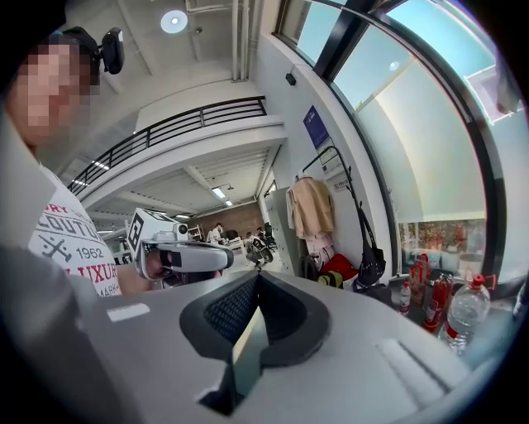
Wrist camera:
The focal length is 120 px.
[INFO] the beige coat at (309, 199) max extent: 73 cm.
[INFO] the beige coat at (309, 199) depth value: 147 cm.
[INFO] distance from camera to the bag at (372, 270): 69 cm.
